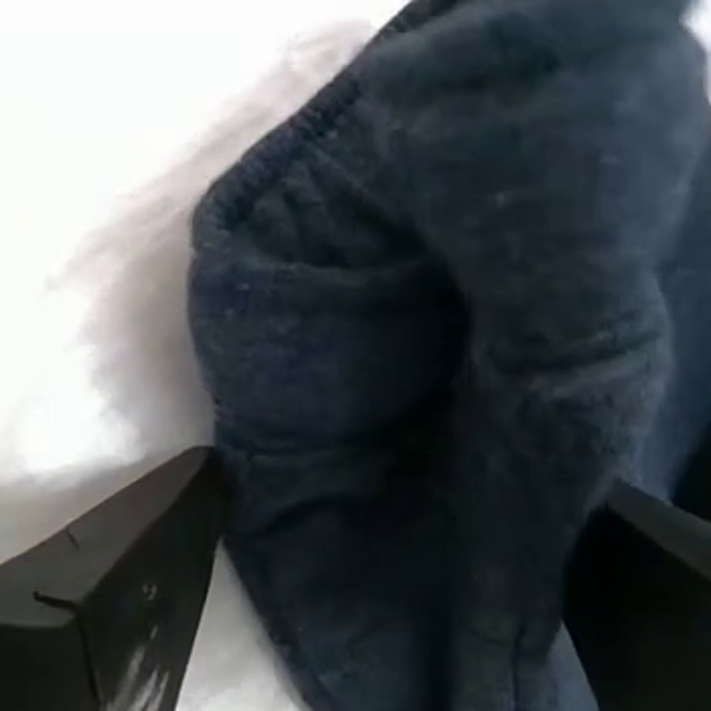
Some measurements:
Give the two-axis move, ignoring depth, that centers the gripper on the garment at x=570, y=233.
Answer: Right 0.024m, up 0.042m.
